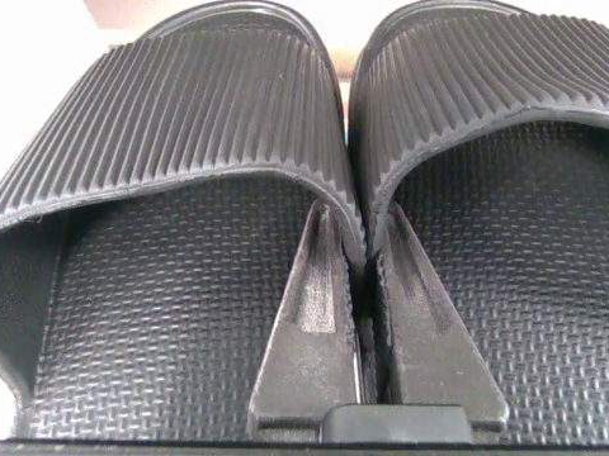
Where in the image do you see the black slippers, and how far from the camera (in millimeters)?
(175, 255), 157 millimeters

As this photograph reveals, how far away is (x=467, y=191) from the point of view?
0.466 feet

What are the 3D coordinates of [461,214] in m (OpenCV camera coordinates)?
(0.055, -0.005, 0.142)

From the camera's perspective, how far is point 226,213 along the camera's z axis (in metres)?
0.158

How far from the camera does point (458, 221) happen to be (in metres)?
0.140

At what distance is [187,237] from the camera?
0.522 feet

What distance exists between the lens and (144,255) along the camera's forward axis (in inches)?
6.13

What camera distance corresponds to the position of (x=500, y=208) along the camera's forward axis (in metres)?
0.146

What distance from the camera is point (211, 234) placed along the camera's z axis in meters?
0.158

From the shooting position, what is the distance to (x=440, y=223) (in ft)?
0.451

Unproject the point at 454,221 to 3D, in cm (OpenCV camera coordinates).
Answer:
(5.2, -0.3, 14.0)
